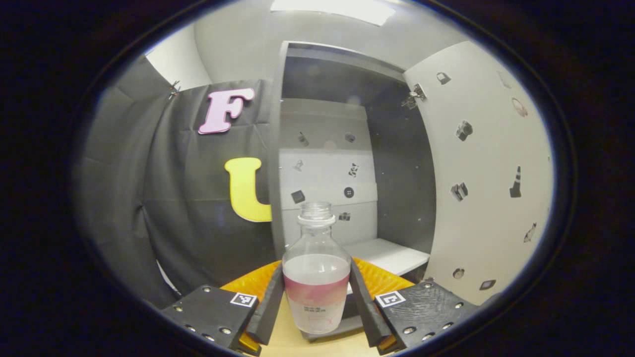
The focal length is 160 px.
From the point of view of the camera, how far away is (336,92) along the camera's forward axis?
487mm

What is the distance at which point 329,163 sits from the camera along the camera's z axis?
55.3 cm

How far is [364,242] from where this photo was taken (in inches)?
21.47

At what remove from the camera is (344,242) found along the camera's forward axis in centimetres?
53.8

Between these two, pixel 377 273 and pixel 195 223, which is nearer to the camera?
pixel 377 273

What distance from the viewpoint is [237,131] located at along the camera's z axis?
0.659 metres

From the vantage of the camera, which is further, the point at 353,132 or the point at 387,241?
the point at 353,132

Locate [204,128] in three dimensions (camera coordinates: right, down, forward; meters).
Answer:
(-0.569, -0.312, 0.612)

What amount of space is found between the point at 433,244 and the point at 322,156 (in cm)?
47.8

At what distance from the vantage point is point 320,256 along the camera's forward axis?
10.9 centimetres

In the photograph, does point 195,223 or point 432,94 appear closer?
point 432,94

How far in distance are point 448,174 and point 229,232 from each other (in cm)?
78.4

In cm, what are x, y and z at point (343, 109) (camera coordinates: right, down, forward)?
(11.2, -34.6, 59.1)

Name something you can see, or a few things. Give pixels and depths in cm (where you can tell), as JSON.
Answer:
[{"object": "whole open cabinet", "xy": [397, 173], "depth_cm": 47.0}, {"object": "door", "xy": [490, 188]}, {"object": "black cloth", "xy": [198, 198], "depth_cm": 55.6}, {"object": "bottle", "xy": [316, 277], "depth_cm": 9.8}]

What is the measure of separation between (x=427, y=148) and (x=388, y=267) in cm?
36.3

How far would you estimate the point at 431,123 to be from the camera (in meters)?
0.300

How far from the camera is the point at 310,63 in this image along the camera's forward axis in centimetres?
28.6

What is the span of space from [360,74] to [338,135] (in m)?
0.282
